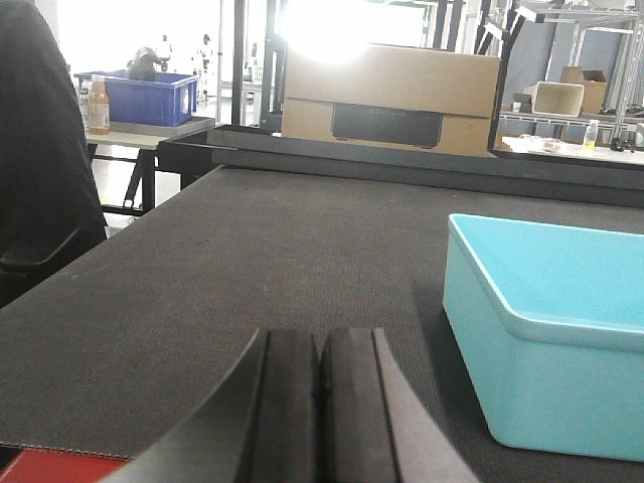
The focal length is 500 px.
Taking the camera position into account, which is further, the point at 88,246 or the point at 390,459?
the point at 88,246

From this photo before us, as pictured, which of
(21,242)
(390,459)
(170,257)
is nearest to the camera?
(390,459)

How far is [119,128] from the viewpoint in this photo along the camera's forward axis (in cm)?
178.3

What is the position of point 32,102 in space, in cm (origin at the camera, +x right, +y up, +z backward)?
(-57.6, 24.5, -104.0)

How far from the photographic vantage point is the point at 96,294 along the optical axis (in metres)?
0.508

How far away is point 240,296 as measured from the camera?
524 mm

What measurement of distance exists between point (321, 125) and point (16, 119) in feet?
2.125

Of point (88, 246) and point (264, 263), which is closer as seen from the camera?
point (264, 263)

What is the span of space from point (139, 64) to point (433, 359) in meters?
1.719

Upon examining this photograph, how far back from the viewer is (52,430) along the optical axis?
1.051ft

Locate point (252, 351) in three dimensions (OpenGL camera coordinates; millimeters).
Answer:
(-12, -26, -99)

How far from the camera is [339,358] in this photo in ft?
0.311

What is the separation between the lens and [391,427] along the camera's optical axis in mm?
78

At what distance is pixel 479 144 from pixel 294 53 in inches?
18.40

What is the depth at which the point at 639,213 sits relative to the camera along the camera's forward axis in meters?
1.006

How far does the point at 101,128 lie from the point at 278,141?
0.870m

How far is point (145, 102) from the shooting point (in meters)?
1.783

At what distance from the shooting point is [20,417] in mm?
330

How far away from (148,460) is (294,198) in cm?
86.8

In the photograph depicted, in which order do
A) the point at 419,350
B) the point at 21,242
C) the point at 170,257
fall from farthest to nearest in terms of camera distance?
the point at 21,242 → the point at 170,257 → the point at 419,350

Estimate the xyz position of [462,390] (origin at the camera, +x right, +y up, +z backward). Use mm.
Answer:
(120, -135, -394)

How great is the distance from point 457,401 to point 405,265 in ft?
0.923

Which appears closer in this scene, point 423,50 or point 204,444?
point 204,444
